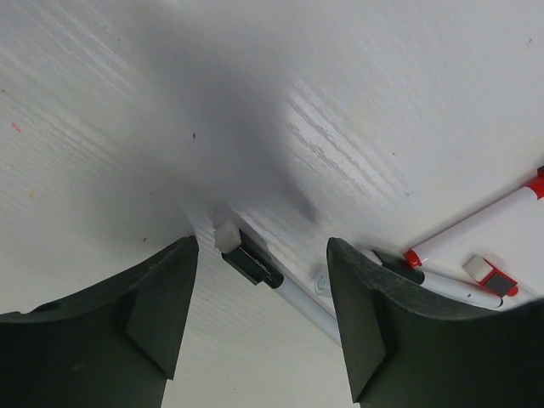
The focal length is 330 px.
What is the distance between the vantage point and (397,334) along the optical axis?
0.236ft

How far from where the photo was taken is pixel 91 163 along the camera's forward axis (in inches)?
4.97

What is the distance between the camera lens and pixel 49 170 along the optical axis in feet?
0.408

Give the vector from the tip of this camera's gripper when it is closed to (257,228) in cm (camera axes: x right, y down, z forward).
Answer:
(-0.2, -0.7, 0.4)

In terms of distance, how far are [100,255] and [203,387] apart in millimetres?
106

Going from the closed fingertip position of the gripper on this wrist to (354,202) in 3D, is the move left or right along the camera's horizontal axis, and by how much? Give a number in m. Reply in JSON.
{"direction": "right", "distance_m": 0.044}

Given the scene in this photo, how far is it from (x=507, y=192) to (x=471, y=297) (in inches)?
2.52

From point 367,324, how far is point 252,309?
0.301ft

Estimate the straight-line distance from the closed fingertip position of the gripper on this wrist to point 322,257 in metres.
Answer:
0.037

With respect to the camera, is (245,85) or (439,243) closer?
(245,85)

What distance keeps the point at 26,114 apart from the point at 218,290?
0.351 feet

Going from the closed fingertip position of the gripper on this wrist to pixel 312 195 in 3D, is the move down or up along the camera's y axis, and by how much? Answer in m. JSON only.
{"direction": "up", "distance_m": 0.022}

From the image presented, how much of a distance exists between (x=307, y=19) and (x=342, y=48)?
0.017m

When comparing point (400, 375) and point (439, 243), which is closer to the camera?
point (400, 375)

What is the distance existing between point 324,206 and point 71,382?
115mm

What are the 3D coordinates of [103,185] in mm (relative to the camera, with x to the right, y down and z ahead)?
(-68, -9, 131)

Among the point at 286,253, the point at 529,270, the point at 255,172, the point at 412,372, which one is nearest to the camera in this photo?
the point at 412,372

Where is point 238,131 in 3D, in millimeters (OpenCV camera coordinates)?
(-14, -30, 131)

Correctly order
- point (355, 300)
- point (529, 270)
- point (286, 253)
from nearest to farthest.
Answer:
point (355, 300) < point (286, 253) < point (529, 270)

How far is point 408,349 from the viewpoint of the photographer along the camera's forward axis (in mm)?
66

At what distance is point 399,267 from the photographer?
16.8 centimetres

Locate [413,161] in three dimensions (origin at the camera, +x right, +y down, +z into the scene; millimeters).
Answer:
(64, -22, 152)

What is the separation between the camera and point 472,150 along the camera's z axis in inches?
6.13

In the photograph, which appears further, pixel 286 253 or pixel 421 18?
pixel 286 253

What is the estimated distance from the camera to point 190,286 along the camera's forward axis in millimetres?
149

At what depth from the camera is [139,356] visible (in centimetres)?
9.3

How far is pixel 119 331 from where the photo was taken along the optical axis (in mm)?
82
